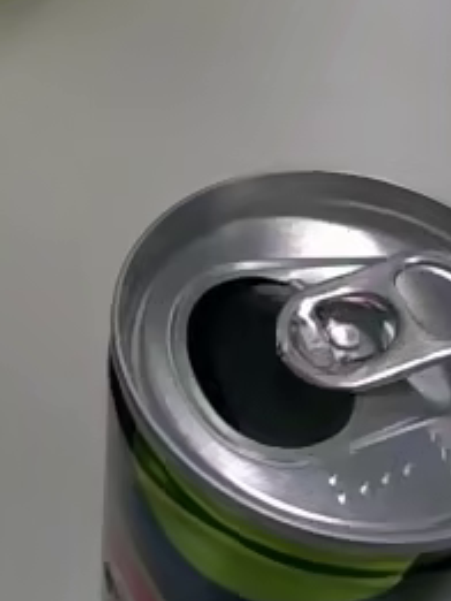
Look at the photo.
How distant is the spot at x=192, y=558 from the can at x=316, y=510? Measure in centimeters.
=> Around 1.7 centimeters.
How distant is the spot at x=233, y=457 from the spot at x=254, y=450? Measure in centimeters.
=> Around 0.2 centimeters.
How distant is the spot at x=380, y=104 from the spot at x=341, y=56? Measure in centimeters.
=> Around 3.0 centimeters.
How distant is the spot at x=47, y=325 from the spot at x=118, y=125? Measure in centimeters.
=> Around 8.4 centimeters.
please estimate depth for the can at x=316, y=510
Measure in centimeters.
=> Around 8.8 centimeters.
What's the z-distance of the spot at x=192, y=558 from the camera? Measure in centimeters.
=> Around 9.8 centimeters.
